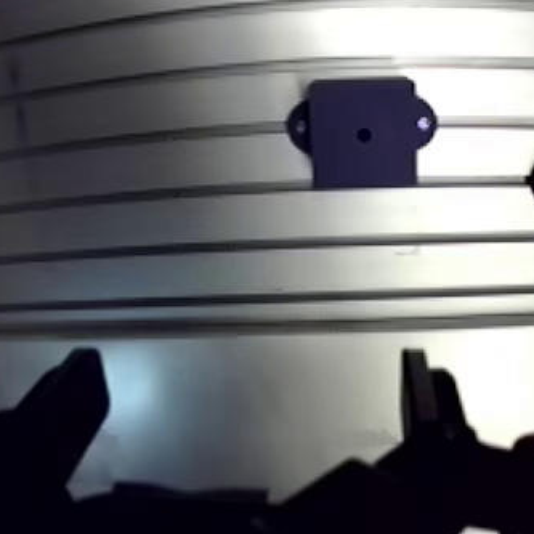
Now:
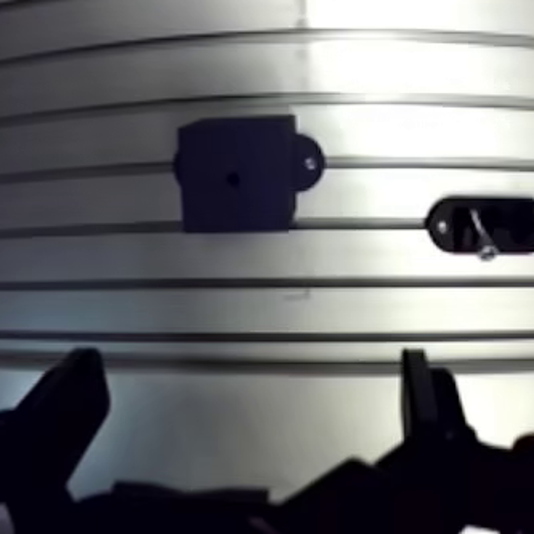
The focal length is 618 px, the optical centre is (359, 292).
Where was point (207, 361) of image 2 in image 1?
[314, 321]
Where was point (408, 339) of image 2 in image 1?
[513, 291]
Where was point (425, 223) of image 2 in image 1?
[528, 180]
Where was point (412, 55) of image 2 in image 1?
[516, 22]
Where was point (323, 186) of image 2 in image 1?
[435, 145]
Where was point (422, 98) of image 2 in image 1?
[524, 63]
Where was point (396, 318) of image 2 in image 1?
[502, 272]
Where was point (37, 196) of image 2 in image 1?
[138, 160]
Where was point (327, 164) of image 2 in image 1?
[439, 124]
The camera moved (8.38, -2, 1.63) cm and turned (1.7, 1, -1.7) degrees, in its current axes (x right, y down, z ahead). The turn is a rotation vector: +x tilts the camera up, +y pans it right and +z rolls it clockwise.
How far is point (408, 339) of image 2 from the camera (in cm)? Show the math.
In image 1: (513, 291)
Lens distortion: small
Corrected for the turn = (513, 291) rotated by (-1.7, -1, 1.7) degrees = (501, 314)
Shift in x = 501 − 408 = 93 px
Pixels from centre = 501 − 359 = 142 px
Depth = (focal length × move right − pixels from centre × move ahead) ÷ shift = (618 × 8.38 − 142 × 1.63) ÷ 93 = (5178.84 − 231.46) ÷ 93 = 4947.38 ÷ 93 = 53.2 cm
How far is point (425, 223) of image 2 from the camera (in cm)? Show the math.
In image 1: (528, 180)
Lens distortion: too large to triangulate
Depth by eye ≈ 49.0 cm
